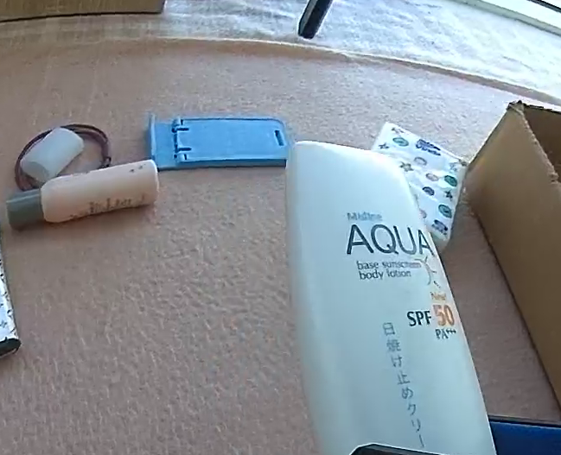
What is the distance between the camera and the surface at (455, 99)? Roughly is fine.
approx. 38 cm

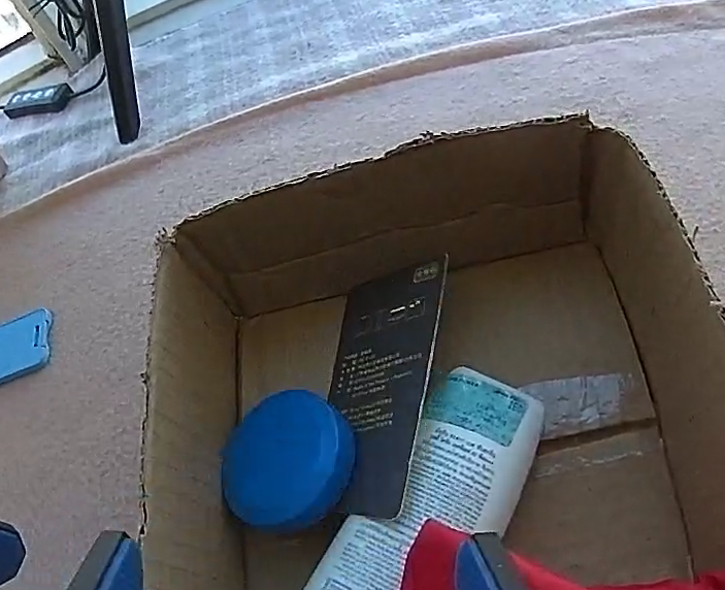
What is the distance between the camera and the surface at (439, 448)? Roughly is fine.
approx. 19 cm

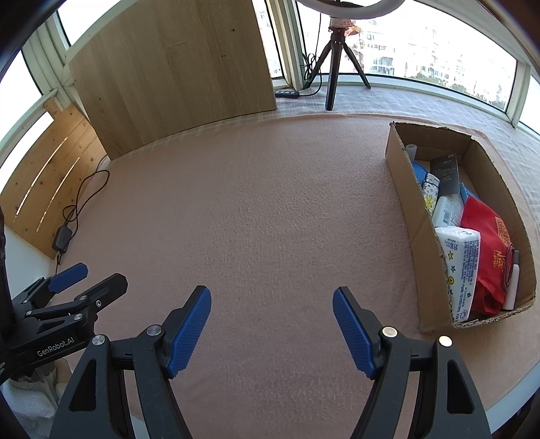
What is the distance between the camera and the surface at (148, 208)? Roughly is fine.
approx. 32 cm

